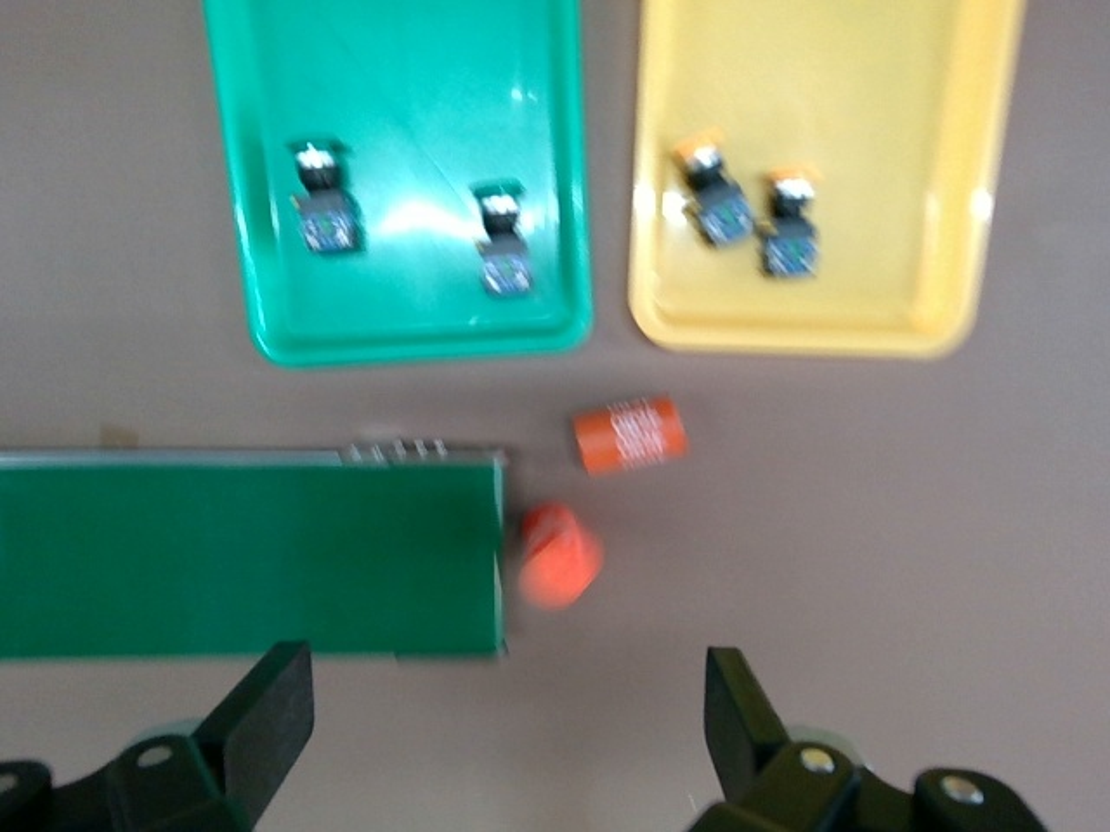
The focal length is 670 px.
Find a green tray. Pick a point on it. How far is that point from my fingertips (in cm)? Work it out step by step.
Where the fingertips would meet: at (515, 662), depth ≈ 16.4 cm
Green tray: at (448, 96), depth ≈ 48.9 cm
Ahead = object depth − fingertip depth = 48.9 − 16.4 = 32.5 cm
Right of the fingertips ≈ -7.1 cm
Down from the fingertips ≈ -29.6 cm
Straight-line distance = √(ahead² + right² + down²) = √(32.5² + (-7.1)² + (-29.6)²) = 44.5 cm
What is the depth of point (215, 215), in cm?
49.8
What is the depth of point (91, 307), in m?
0.506
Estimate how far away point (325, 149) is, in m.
0.490
